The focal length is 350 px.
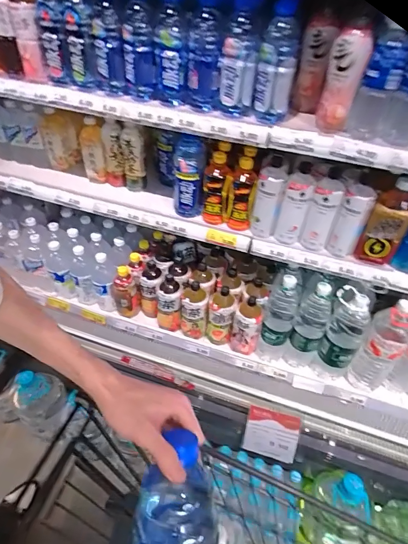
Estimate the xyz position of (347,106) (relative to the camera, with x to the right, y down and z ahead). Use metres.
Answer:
(0.286, -0.329, 0.688)

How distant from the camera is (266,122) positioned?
0.74 meters

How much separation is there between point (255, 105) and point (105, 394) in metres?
0.67

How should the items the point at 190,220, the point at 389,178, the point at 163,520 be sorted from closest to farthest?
the point at 163,520 → the point at 389,178 → the point at 190,220

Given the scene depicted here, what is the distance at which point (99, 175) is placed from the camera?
3.476 ft

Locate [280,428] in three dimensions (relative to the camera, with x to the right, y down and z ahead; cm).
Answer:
(21.3, 43.8, 96.8)

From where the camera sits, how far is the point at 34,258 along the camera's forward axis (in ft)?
3.71

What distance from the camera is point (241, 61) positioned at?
0.69 meters

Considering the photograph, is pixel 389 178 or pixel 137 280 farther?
pixel 137 280

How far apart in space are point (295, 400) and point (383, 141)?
76.9 cm

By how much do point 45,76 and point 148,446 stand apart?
0.85 meters

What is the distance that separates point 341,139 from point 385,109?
9.2cm

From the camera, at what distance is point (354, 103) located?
69.9cm

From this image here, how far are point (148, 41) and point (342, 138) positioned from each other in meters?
0.44

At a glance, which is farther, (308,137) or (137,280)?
(137,280)

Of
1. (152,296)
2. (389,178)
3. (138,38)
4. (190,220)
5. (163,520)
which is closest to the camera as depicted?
(163,520)

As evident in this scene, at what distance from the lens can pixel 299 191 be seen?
0.82 metres

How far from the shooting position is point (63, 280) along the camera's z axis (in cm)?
117.3

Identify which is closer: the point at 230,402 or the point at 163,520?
the point at 163,520

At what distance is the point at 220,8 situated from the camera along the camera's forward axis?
0.60 metres

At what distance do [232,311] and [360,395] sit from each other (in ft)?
1.48

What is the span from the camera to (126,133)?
3.085 ft

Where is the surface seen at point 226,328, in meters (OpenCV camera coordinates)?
(0.070, 0.177, 1.091)
